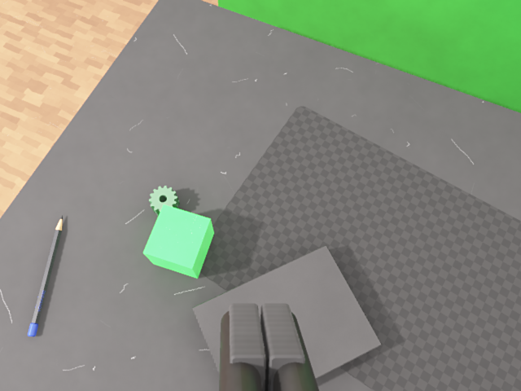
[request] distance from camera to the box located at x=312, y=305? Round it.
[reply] 0.40 m
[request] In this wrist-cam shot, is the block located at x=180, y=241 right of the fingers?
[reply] no
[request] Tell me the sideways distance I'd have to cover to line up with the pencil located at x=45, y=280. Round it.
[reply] left by 0.20 m
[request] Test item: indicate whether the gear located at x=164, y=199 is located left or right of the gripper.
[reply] left
